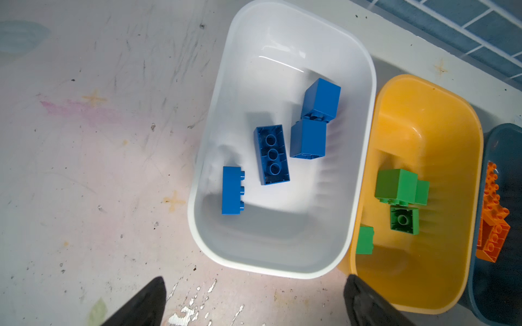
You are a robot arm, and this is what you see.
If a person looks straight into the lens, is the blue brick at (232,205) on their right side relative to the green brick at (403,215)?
Yes.
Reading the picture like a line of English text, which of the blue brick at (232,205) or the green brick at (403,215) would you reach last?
The green brick.
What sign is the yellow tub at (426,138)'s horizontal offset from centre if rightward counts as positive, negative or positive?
Positive.
